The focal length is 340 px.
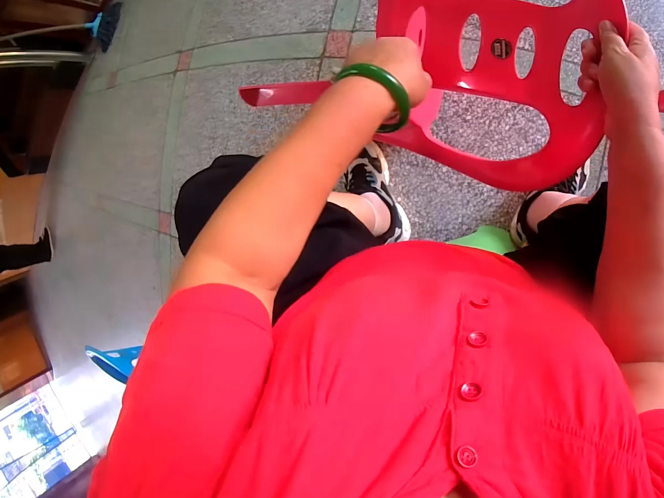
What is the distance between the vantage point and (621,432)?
116mm

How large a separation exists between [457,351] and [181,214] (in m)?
0.410

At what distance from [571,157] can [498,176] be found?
0.470 ft

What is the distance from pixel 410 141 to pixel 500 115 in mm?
208

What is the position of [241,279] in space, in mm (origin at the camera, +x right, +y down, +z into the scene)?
(-69, 22, 251)

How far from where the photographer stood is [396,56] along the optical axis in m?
0.289

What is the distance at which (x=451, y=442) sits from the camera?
0.145m

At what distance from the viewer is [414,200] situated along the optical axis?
746mm

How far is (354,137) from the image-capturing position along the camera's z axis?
26.7cm

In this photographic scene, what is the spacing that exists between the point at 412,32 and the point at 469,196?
16.74 inches

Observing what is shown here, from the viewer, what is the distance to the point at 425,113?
59.9cm

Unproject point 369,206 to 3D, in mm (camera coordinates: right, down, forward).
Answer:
(71, -81, 657)

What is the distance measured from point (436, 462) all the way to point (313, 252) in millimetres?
320

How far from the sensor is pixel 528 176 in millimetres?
363

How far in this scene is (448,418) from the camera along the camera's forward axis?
15.7cm

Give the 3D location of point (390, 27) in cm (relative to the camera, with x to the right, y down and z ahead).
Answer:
(6.4, -29.9, 38.6)

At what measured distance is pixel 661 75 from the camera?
0.405 metres
